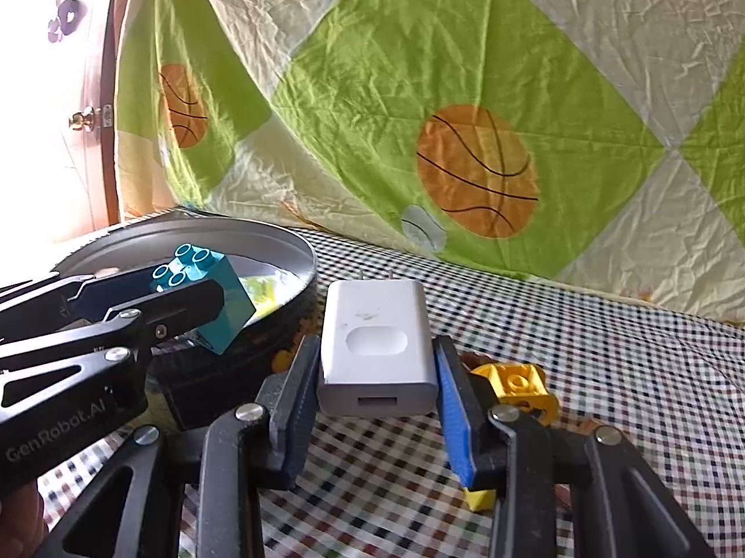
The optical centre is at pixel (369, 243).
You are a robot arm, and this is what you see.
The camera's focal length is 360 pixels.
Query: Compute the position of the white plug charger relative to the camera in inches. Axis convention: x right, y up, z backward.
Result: (0.0, -1.3, -4.1)
